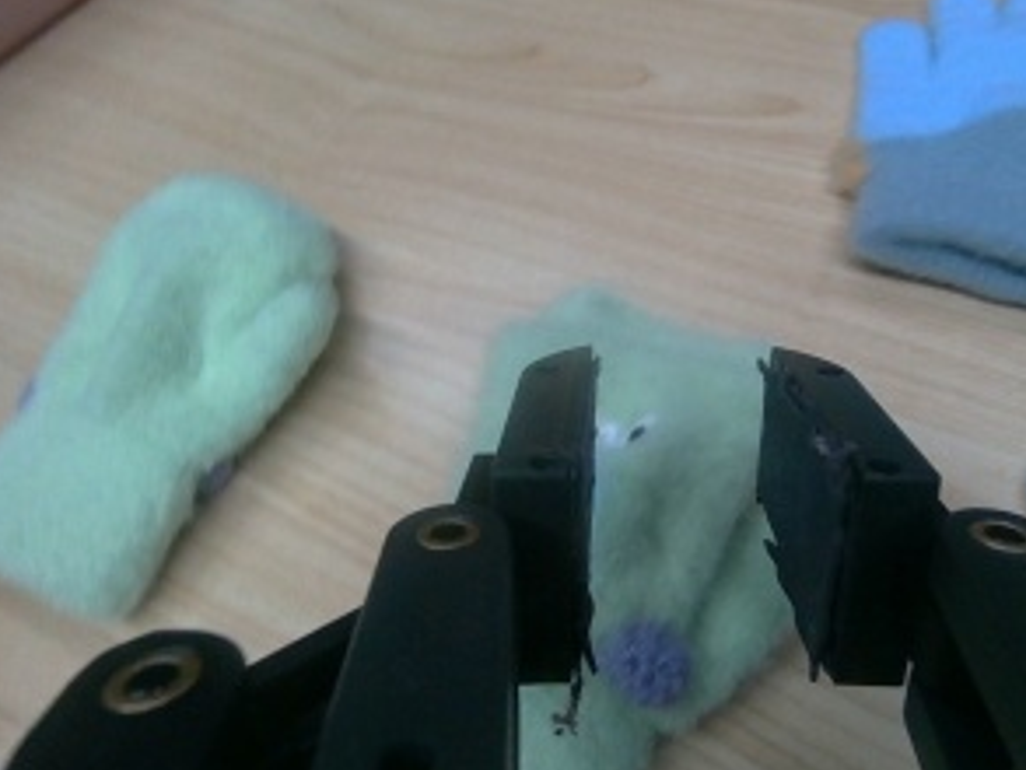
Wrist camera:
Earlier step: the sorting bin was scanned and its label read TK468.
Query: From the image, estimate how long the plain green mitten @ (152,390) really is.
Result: 10.6 centimetres end to end.
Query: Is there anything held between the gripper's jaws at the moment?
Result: Nothing clearly held; the jaws are open
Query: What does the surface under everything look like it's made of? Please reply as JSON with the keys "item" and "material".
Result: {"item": "surface", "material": "wood or wood-effect laminate"}
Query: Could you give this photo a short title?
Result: Robot gripper above winter handwear
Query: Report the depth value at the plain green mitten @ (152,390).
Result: Maybe 17.8 centimetres.
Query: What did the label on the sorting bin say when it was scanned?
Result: The sorting bin's label read TK468.
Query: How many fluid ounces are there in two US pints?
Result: 32 US fluid ounces
